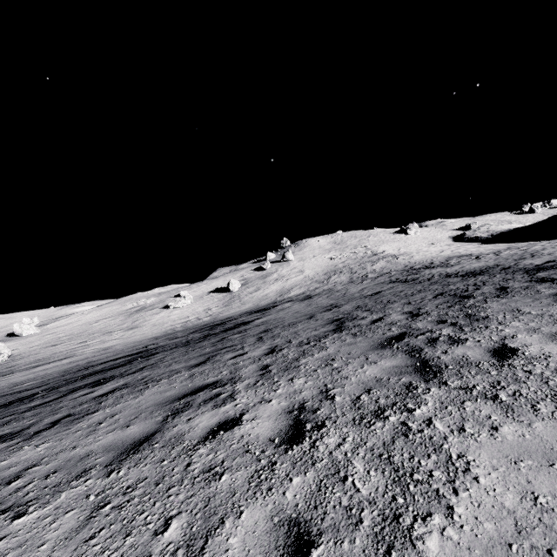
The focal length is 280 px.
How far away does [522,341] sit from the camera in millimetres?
4297

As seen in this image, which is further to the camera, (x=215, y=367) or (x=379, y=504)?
(x=215, y=367)

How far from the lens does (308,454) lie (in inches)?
108

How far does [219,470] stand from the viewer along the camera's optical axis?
279 centimetres

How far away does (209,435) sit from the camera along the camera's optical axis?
3.52 metres

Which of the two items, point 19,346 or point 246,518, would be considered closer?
point 246,518

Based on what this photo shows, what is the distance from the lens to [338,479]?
7.75 feet

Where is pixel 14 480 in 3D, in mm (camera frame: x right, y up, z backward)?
(-3270, -2505, -3447)

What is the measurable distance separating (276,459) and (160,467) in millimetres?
1323

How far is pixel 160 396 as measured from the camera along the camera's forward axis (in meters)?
5.54

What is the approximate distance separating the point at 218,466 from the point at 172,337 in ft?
64.5

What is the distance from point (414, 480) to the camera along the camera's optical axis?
7.14ft

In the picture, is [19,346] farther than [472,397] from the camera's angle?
Yes

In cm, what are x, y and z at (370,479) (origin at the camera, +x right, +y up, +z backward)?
(75, -165, -229)

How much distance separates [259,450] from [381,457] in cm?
125

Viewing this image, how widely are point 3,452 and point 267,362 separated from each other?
4623 millimetres

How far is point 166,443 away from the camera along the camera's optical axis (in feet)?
11.6

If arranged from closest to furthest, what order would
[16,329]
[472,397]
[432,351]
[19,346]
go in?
1. [472,397]
2. [432,351]
3. [19,346]
4. [16,329]

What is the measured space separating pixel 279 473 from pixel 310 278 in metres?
41.2

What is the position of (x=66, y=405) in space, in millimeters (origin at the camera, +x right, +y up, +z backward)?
(-5047, -3016, -6633)

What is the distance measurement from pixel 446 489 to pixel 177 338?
59.8 ft

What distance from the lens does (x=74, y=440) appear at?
4273 mm

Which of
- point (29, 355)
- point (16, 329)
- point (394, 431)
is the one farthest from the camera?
point (16, 329)
